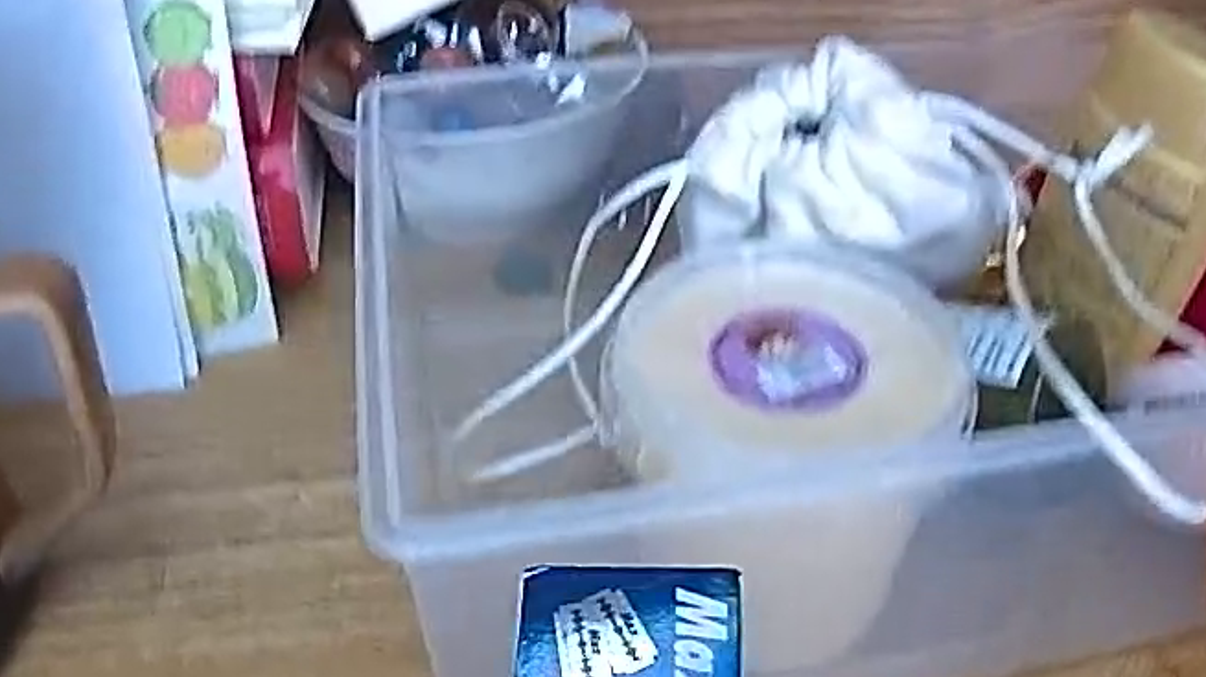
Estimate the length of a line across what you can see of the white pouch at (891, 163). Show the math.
Physical size ≈ 6.6 cm
Edges: (695, 135), (1009, 181)
Size in the image = √((1009 − 695)² + (181 − 135)²) = 317 px
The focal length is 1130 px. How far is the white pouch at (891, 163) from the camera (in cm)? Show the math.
Depth = focal length × physical size / size in the image = 1130 × 6.6 / 317 = 23.5 cm
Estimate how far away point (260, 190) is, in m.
0.29
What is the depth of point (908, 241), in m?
0.22
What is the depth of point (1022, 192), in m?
0.23
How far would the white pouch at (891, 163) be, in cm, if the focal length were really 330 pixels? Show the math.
Depth = focal length × physical size / size in the image = 330 × 6.6 / 317 = 6.9 cm
